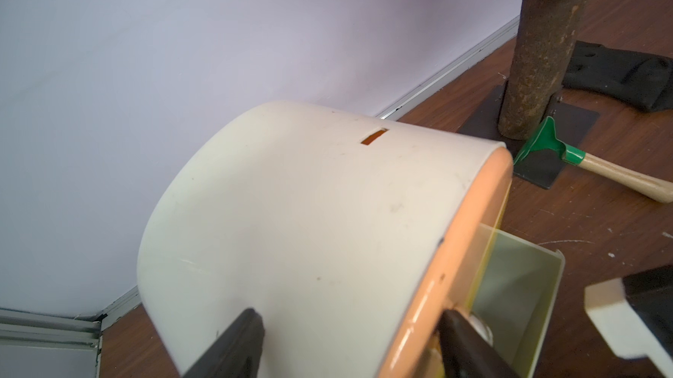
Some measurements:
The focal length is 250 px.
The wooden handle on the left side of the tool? no
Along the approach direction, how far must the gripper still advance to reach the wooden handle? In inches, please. about 7.5 inches
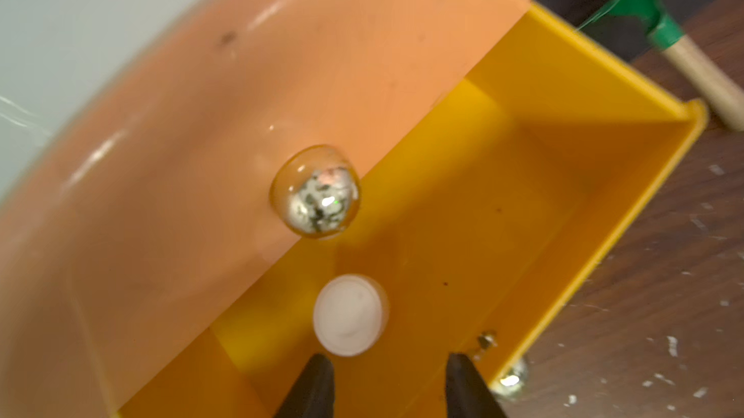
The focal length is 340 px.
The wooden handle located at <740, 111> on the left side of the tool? no
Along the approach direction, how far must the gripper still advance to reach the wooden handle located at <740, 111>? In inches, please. about 8.0 inches
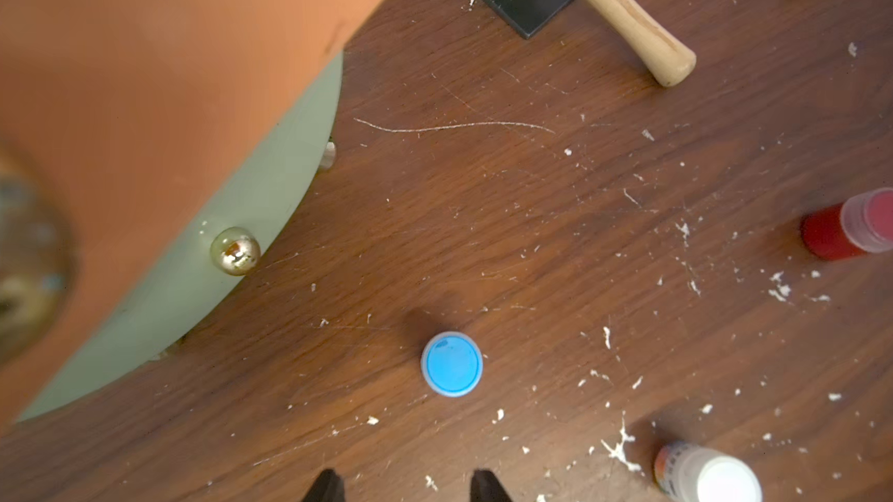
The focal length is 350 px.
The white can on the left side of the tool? no
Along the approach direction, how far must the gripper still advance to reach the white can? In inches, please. about 2.2 inches
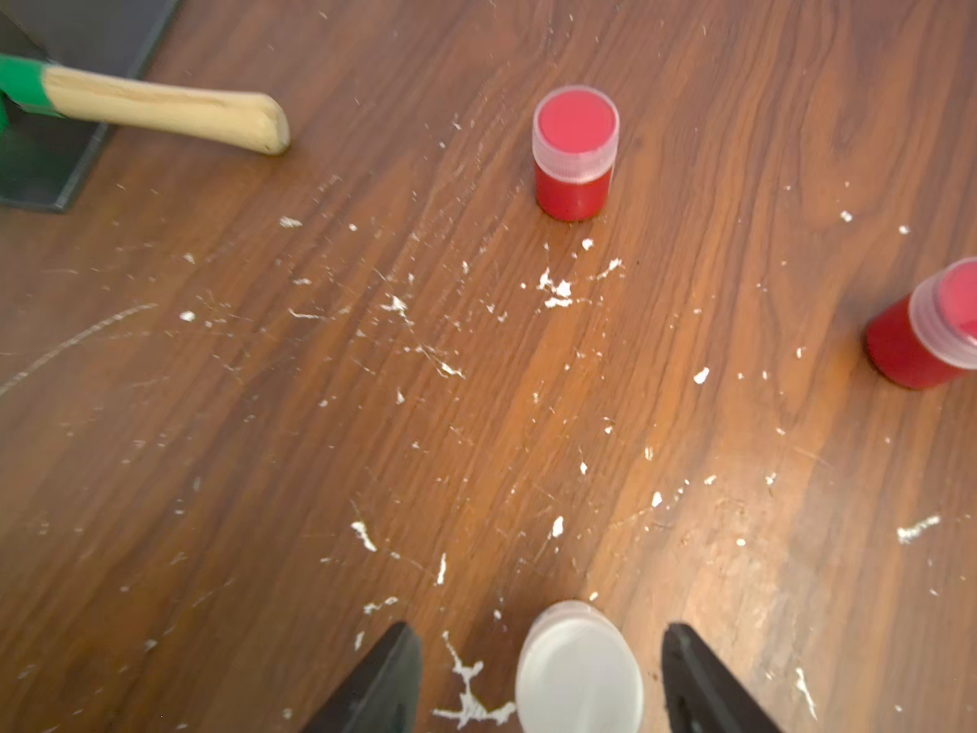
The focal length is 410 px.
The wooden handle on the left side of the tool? yes
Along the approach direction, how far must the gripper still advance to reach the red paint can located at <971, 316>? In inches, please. about 2.7 inches
